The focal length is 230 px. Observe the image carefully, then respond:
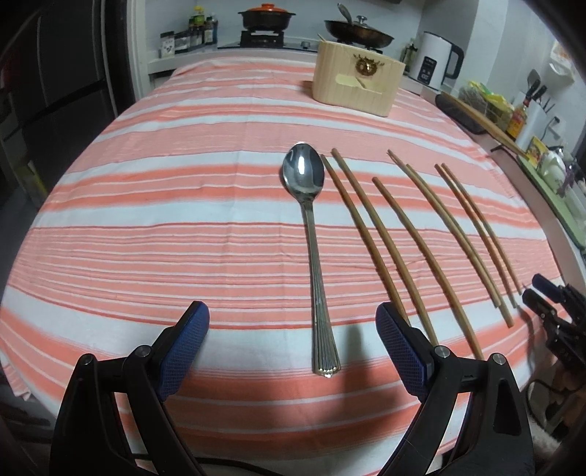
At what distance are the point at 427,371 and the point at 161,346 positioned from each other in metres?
0.099

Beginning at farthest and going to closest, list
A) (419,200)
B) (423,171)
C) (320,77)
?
1. (320,77)
2. (423,171)
3. (419,200)

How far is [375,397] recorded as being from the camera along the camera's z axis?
0.344 feet

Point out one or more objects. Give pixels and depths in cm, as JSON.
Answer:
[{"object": "metal spoon", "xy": [311, 234], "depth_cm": 17.4}]

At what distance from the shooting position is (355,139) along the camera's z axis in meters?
0.284

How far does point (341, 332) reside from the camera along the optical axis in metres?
0.130

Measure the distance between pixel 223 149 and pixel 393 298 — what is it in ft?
0.747

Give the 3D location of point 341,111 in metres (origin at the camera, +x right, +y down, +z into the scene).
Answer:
(0.091, -0.236, 0.352)

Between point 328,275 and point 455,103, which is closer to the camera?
point 328,275

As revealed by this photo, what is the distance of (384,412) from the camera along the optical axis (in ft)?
0.319

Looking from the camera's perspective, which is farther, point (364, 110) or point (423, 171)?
point (364, 110)

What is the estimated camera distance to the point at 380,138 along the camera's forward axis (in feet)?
0.985

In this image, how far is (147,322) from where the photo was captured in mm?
118

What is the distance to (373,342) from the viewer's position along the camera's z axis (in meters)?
0.127

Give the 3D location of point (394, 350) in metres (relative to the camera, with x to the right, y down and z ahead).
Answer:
(0.047, 0.049, 0.086)

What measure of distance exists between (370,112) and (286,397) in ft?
1.523

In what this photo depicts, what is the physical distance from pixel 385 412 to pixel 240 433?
84 mm

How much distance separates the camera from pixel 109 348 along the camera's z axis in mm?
100
